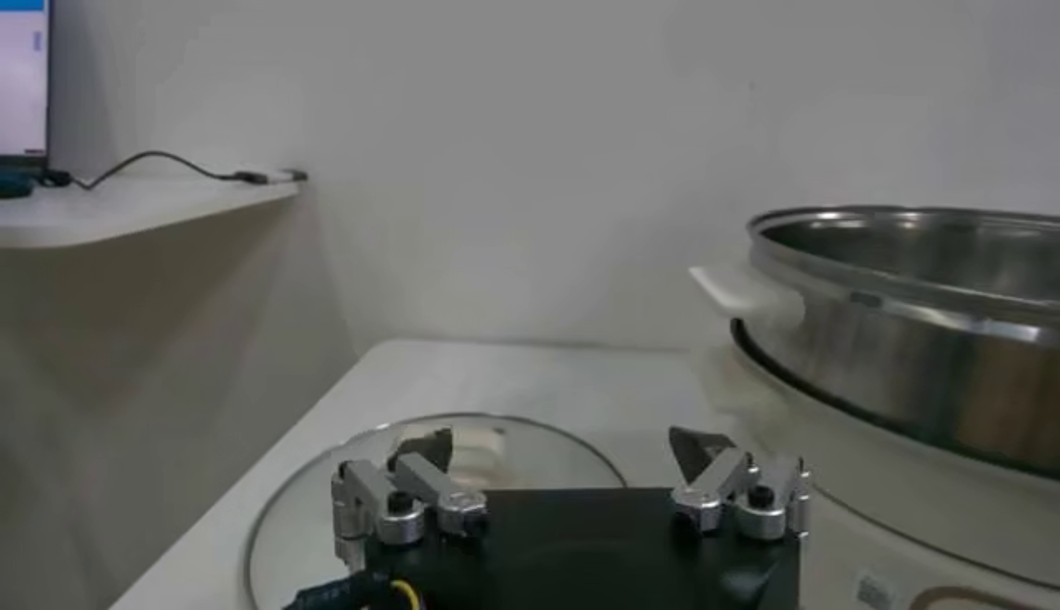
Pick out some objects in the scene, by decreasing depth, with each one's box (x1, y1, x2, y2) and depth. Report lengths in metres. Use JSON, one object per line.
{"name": "white electric cooker", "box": [114, 341, 1060, 610], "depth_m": 0.576}
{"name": "white wall shelf", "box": [0, 176, 298, 249], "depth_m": 0.477}
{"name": "glass pot lid", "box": [243, 414, 624, 610], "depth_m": 0.385}
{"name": "white electric cooker", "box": [697, 345, 1060, 610], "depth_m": 0.263}
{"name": "stainless steel steamer pot", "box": [692, 207, 1060, 479], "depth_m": 0.229}

